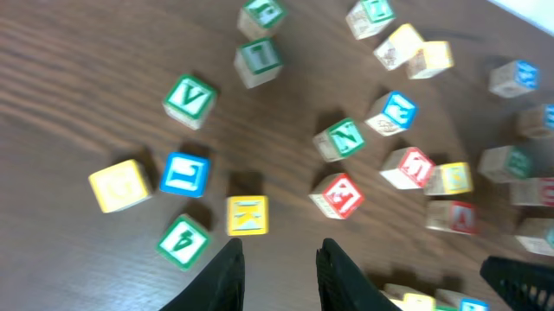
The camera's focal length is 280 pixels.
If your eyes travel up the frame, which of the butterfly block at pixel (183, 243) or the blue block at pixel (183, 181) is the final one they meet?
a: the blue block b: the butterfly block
a
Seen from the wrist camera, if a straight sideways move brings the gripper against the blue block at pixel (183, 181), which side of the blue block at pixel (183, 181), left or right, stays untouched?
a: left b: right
a
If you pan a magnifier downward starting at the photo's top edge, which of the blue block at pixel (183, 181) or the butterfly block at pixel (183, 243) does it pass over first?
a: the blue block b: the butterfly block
a
